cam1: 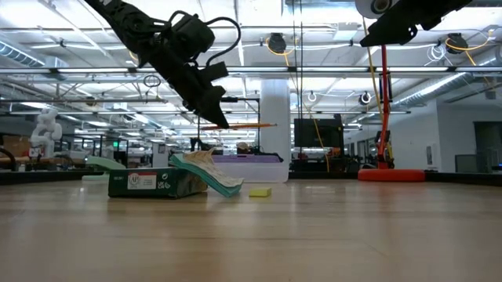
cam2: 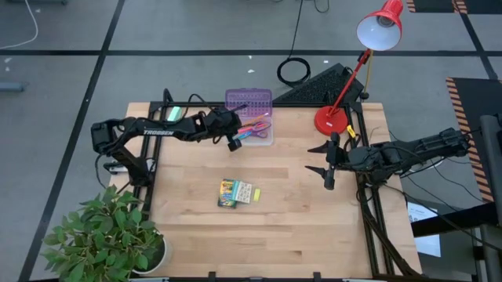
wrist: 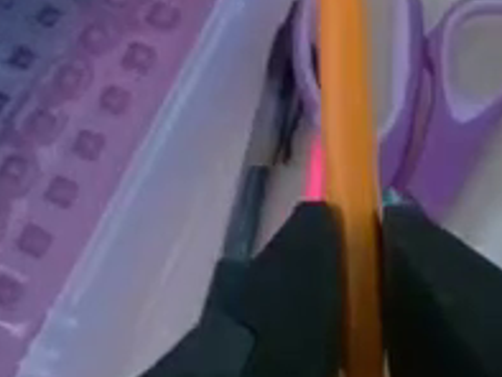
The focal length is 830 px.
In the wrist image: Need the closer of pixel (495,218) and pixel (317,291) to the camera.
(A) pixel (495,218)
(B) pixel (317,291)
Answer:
B
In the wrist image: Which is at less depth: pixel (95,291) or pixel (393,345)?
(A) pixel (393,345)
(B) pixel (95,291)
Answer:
A
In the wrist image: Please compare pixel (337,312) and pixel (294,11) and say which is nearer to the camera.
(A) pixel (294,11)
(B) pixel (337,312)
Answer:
B
